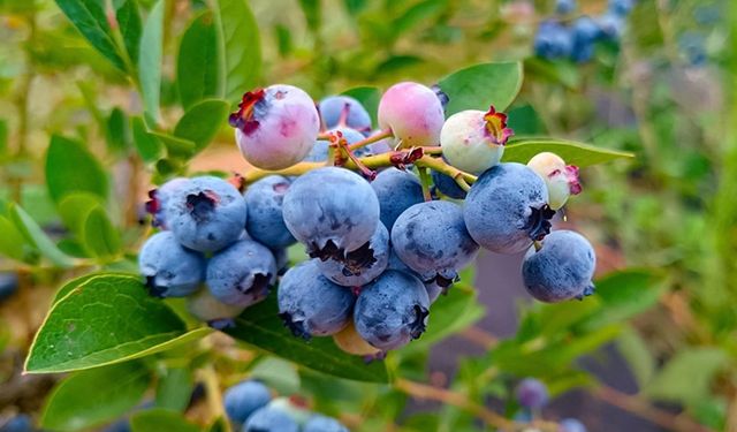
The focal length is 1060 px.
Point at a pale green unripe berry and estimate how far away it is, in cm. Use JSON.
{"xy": [475, 139], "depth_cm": 17.5}
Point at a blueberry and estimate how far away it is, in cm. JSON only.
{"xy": [331, 212], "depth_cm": 16.8}
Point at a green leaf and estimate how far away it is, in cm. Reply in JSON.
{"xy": [106, 326], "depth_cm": 19.4}
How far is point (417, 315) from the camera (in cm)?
18.3
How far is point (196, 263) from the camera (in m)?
0.207
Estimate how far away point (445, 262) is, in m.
0.177
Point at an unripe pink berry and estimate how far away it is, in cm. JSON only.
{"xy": [275, 126], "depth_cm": 17.8}
